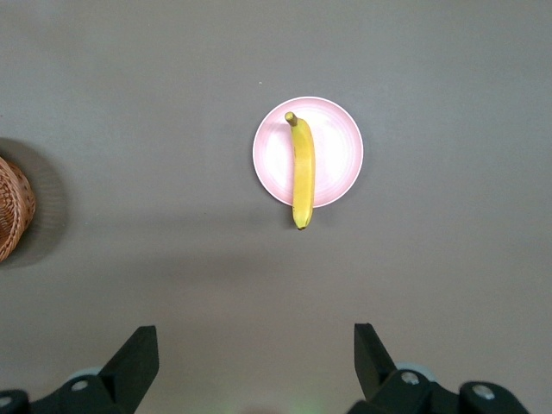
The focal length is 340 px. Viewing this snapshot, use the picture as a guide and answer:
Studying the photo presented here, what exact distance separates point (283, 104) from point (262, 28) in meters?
0.141

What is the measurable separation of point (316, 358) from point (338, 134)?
17.44 inches

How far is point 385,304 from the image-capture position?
0.655m

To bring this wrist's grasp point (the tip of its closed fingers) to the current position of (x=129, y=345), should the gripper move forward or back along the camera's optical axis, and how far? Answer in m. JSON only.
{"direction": "back", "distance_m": 0.035}

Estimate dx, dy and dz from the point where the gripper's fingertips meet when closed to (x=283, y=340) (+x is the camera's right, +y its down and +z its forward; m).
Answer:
(0.021, 0.205, 0.505)

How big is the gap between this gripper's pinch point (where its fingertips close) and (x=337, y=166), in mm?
481

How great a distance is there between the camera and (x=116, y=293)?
65.8cm

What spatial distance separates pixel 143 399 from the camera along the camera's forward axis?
691 millimetres

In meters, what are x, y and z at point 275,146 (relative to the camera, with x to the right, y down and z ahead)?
(-0.005, -0.113, 0.606)

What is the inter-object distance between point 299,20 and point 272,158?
9.69 inches

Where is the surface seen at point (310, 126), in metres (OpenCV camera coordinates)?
(0.057, -0.148, 0.601)

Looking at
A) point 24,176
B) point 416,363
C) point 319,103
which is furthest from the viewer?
point 416,363

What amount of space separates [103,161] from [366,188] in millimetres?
495

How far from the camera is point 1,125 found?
61.3cm

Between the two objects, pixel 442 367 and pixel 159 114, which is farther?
pixel 442 367

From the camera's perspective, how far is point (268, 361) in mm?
675

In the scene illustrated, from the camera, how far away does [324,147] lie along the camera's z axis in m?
0.606

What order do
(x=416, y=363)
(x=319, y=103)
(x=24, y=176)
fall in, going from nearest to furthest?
(x=319, y=103)
(x=24, y=176)
(x=416, y=363)

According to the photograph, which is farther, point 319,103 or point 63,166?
point 63,166

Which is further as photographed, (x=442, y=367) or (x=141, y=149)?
(x=442, y=367)

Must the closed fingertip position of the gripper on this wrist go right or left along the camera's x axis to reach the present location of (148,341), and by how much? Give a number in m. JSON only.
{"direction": "left", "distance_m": 0.043}

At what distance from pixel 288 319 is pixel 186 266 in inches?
8.91

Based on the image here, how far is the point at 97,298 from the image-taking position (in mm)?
660

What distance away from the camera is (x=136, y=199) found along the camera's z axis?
63.1cm

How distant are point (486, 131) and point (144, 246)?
0.677 meters

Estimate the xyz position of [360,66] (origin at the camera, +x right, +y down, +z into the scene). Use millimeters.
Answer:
(148, -253, 593)

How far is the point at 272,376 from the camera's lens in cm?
68.0
